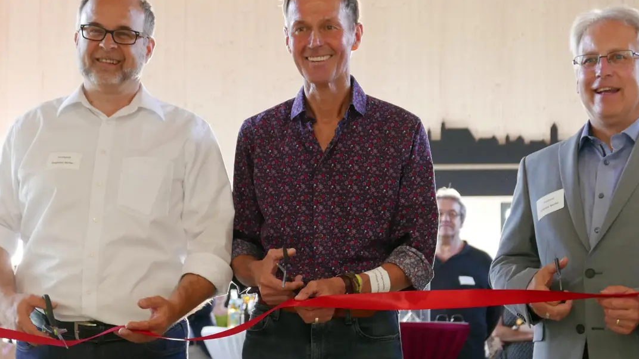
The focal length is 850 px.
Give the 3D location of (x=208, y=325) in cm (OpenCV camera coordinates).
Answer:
(-81, 107, 616)

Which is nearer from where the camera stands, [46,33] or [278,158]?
[278,158]

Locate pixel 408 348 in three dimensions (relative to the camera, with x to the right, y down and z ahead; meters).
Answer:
(0.44, 0.84, 4.20)

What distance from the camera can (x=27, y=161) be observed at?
217cm

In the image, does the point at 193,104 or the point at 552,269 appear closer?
the point at 552,269

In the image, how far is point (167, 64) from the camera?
35.7 ft

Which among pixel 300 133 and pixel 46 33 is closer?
pixel 300 133

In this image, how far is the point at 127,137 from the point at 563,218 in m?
1.12

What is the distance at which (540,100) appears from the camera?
9856mm

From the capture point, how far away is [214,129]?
10.5 meters

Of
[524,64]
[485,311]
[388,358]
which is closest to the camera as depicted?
[388,358]

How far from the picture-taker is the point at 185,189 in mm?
2167

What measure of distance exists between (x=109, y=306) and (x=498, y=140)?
27.1 feet

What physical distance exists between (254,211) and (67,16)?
32.3 feet

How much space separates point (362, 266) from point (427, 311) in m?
3.28

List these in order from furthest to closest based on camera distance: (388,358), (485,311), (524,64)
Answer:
(524,64) → (485,311) → (388,358)

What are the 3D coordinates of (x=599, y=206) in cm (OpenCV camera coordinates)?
(68, 7, 205)

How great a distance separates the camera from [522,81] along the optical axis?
393 inches

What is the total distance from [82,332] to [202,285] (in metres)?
0.30

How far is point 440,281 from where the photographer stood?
18.5 ft

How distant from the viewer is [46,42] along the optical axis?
11.2 metres

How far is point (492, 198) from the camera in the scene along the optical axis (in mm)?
9555

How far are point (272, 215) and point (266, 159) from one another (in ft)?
0.49
